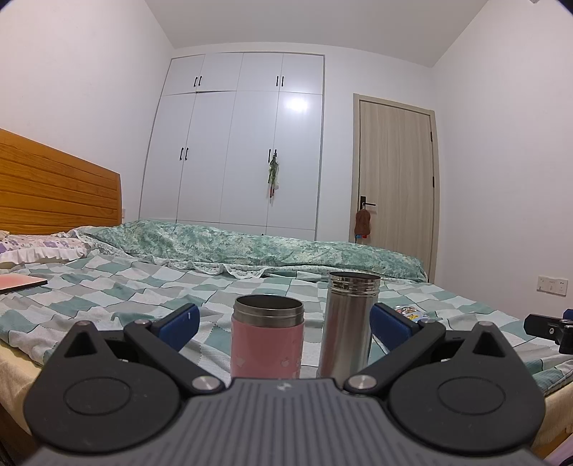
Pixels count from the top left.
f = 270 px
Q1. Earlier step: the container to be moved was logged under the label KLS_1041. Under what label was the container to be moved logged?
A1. The container was logged under the label KLS_1041.

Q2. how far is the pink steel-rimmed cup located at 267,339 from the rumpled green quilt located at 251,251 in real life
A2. 0.95 meters or so.

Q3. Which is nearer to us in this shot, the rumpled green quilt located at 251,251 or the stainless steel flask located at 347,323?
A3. The stainless steel flask, by the look of it.

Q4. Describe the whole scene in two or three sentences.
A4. This is a bedroom with pale walls, seen from low over a bed with a checked cover and a rumpled green quilt. Two cylindrical containers, one pinkish and one metallic, stand between the jaws of a gripper. Tall white cupboards and a wooden door are in the background.

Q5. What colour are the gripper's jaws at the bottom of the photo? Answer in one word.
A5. Black

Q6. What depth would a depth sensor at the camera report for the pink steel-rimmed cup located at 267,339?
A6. Around 0.25 meters.

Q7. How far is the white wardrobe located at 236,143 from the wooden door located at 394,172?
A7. The distance is about 1.50 meters.

